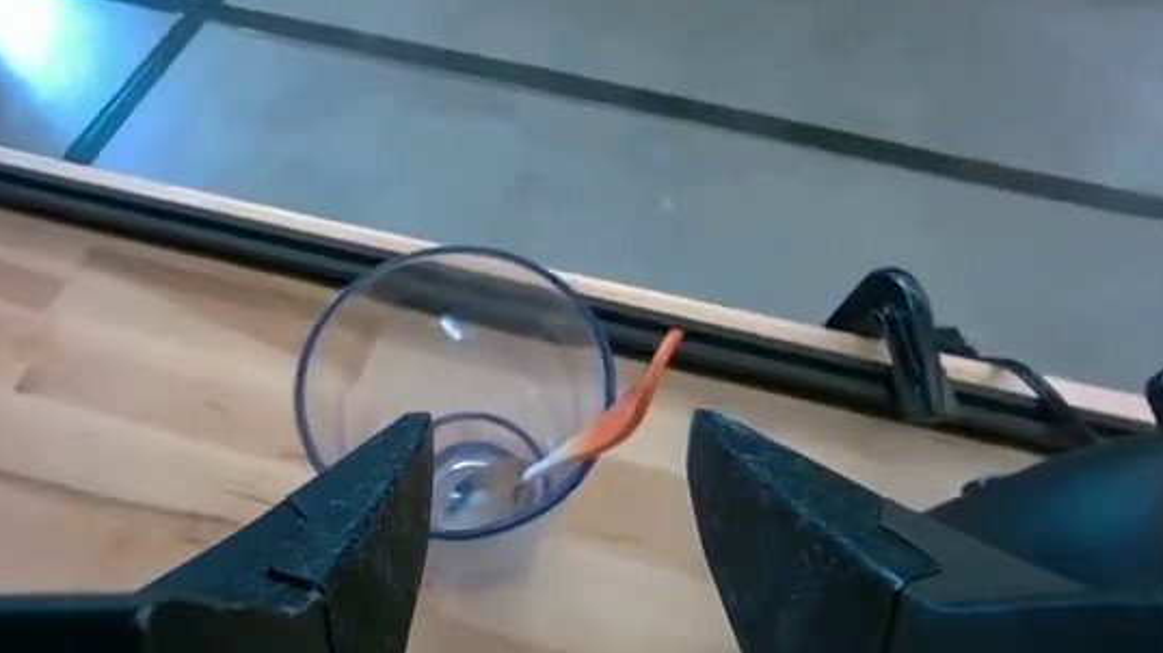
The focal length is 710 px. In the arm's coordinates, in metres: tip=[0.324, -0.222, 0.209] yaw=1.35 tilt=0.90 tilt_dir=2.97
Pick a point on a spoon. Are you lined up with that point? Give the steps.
Spoon: at (612, 427)
Where the gripper would land if lowered vertically: (565, 642)
Gap right in the image ≈ 0.012 m
Gap up in the image ≈ 0.033 m
Image right, in the arm's axes = (cos(yaw), sin(yaw)) = (cos(1.35), sin(1.35)) = (0.219, 0.976)
Image up, in the arm's axes = (-sin(yaw), cos(yaw)) = (-0.976, 0.219)
Move = gap right × image right + gap up × image up = 0.012 × (0.219, 0.976) + 0.033 × (-0.976, 0.219) = (-0.030, 0.019) m
Goal = tip + move = (0.324, -0.222) + (-0.030, 0.019) = (0.294, -0.203) m
Distance to move = √((-0.030)² + 0.019²) = 0.036 m
Lined up (within 0.02 m)? 0.036 ≥ 0.02, so no
